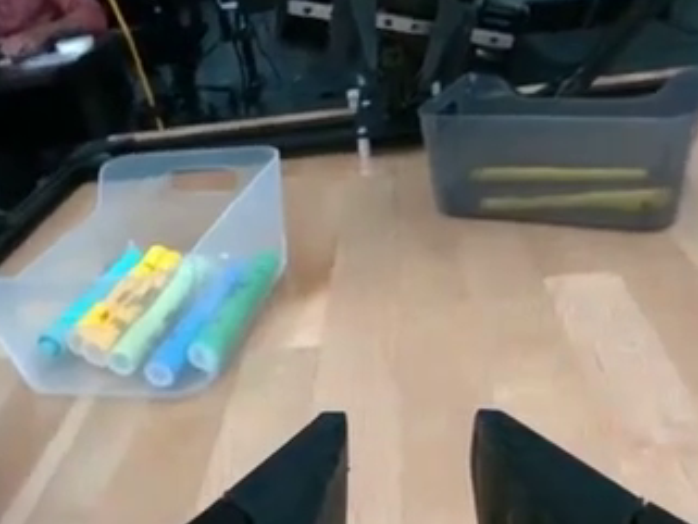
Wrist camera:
(1) With respect to the TCP, which is closer, the blue marker at (x=166, y=362) or the yellow marker at (x=596, y=201)?
Solution: I'd say the blue marker.
